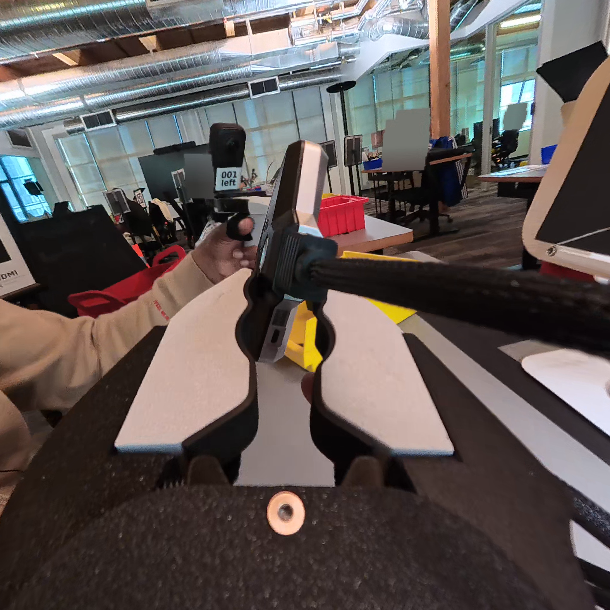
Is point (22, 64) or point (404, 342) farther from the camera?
point (22, 64)

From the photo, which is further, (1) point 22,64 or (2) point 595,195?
(1) point 22,64

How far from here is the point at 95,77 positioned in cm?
442.3

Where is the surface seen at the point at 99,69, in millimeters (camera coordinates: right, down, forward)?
(-3084, -3542, 4370)

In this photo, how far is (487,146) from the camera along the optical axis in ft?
16.599

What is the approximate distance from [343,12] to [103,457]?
251.73 inches

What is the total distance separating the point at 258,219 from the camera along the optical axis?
0.344m

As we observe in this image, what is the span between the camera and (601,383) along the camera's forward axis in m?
0.394

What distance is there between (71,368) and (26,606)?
1.616ft

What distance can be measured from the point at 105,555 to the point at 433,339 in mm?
549

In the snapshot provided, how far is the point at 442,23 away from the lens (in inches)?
145.62

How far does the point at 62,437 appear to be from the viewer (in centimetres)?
6.2

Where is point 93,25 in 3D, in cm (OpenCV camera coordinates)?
(-201.5, -266.0, 275.5)

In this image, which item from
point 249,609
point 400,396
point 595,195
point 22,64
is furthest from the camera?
point 22,64

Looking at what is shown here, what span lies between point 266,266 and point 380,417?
0.067m

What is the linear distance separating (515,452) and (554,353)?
489 millimetres

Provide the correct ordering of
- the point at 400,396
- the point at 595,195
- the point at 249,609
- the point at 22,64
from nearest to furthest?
the point at 249,609 < the point at 400,396 < the point at 595,195 < the point at 22,64

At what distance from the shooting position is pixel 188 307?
10.2 centimetres

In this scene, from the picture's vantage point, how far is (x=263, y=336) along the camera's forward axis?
0.419ft

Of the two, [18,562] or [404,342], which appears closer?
[18,562]

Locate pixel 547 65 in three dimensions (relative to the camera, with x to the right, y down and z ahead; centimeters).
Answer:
(117.0, -117.0, 154.6)

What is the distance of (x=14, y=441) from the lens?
1.205 feet
